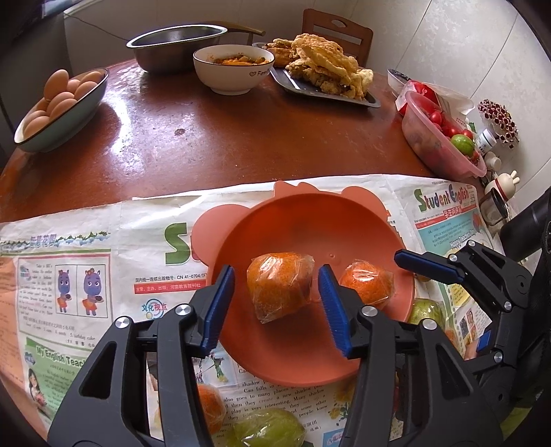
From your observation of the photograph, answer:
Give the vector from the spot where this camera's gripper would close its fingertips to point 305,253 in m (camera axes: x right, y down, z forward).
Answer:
(0.023, -0.009, 0.032)

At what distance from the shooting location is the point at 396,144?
291mm

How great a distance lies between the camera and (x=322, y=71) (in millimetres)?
292

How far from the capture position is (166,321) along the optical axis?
0.223ft

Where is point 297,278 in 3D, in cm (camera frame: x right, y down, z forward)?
(1.2, 3.1, 11.1)

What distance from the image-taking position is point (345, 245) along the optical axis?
17.1 centimetres

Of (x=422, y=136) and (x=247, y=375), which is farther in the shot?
(x=422, y=136)

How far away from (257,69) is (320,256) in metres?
0.228

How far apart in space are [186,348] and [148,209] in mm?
122

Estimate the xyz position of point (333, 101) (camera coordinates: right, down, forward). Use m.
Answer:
(0.097, -0.201, 0.308)

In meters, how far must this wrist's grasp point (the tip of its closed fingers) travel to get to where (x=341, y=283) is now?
0.048

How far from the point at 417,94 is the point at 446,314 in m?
0.393

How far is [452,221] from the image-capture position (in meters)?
0.234

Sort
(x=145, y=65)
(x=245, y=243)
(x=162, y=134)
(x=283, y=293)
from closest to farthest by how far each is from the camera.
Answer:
(x=283, y=293) → (x=245, y=243) → (x=162, y=134) → (x=145, y=65)

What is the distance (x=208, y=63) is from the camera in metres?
0.194

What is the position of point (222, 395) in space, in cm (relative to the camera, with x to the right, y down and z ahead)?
(-3.5, 11.6, 10.2)

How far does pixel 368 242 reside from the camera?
16.9cm

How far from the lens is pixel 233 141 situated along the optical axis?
0.212 metres

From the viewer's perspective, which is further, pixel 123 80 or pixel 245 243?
pixel 123 80

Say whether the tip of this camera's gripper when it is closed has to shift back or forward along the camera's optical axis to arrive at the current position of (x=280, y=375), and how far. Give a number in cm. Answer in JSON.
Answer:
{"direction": "back", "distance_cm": 3.2}

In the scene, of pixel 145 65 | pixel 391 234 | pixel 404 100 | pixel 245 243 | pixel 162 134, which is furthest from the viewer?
pixel 404 100

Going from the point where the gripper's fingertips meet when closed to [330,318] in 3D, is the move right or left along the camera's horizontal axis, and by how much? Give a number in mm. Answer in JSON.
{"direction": "right", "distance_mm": 26}

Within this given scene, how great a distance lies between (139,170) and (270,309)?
0.567 feet

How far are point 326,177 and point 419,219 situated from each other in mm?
129

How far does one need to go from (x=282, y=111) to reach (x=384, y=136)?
0.564 feet

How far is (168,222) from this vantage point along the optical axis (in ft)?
0.482

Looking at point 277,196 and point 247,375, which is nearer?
point 247,375
